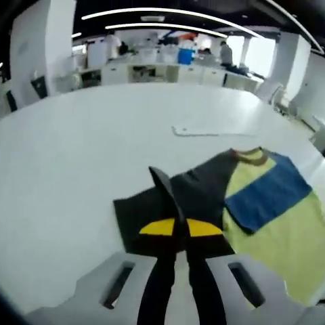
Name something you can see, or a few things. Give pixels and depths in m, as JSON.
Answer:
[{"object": "thin white strip", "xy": [204, 130], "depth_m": 0.418}, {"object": "white table", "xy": [59, 176], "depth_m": 0.271}, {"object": "dark grey sleeve", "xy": [158, 209], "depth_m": 0.233}, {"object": "blue sleeve", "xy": [265, 200], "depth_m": 0.236}]

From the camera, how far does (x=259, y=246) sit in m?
0.173

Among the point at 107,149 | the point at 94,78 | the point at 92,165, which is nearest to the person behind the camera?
the point at 92,165

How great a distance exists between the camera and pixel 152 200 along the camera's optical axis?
0.809 ft

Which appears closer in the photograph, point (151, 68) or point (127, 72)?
point (127, 72)

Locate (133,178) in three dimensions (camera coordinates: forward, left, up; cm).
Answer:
(28.0, 5.7, -3.3)

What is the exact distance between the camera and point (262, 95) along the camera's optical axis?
1.838 m

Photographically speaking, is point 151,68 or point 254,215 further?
point 151,68

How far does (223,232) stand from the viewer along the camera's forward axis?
0.649 feet

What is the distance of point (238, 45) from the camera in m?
3.621

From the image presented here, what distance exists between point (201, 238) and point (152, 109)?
1.643ft

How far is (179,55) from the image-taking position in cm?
179.8

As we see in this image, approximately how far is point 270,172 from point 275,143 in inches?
7.97

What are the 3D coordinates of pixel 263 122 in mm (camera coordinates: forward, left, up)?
(520, -458, 185)

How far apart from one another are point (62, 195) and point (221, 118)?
55.2cm

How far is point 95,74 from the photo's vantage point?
2393 mm

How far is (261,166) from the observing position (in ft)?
1.008

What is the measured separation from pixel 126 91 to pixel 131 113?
0.274 metres
